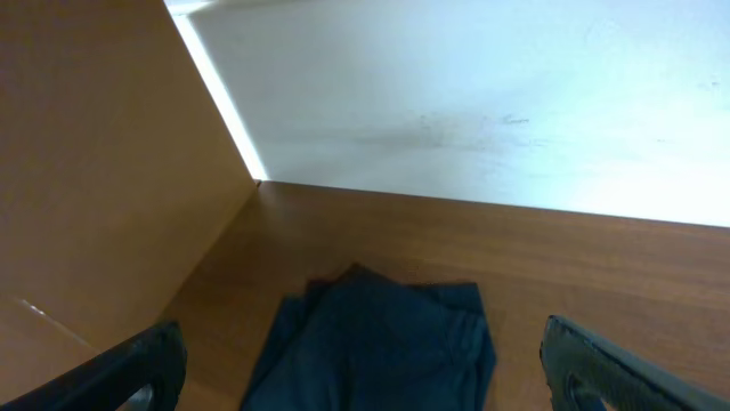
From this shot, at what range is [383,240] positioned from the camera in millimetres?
650

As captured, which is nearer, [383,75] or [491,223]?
[383,75]

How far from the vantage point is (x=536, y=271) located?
54.9 centimetres

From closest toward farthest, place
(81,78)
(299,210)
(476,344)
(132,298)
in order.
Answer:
1. (476,344)
2. (81,78)
3. (132,298)
4. (299,210)

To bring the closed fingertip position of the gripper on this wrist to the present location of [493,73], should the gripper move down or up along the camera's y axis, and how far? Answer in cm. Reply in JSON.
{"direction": "up", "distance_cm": 21.4}

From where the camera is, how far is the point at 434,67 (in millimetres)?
525

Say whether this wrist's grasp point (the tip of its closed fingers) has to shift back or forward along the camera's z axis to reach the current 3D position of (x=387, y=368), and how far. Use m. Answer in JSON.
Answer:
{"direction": "forward", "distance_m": 0.354}

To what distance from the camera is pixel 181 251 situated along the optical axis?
665 millimetres

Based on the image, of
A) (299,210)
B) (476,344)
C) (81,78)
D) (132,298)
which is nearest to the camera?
(476,344)

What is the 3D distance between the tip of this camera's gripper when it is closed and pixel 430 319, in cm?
41.9

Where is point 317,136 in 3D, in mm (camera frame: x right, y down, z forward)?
(-91, -130, 693)

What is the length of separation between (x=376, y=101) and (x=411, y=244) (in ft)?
0.801

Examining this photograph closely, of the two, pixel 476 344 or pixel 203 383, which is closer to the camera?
pixel 476 344

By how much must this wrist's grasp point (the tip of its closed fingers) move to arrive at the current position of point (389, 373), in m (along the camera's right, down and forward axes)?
(0.029, 0.167, 0.347)

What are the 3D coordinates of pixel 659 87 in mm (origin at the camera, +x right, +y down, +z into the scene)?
(356, -144, 444)

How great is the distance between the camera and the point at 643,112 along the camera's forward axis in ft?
1.541

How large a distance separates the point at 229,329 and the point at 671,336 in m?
0.602

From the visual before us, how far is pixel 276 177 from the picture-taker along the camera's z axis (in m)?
0.823

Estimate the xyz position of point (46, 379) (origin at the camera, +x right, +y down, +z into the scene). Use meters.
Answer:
(-0.427, 0.231, 0.489)

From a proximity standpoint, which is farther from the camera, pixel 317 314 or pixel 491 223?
pixel 491 223

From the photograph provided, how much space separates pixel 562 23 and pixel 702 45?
0.145 meters

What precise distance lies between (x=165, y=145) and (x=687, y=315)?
31.40 inches

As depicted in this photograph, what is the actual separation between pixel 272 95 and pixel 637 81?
545mm

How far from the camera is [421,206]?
69.4cm

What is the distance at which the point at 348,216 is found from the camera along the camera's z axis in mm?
711

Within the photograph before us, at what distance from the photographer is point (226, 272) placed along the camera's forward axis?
663mm

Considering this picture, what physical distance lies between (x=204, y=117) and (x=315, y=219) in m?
0.282
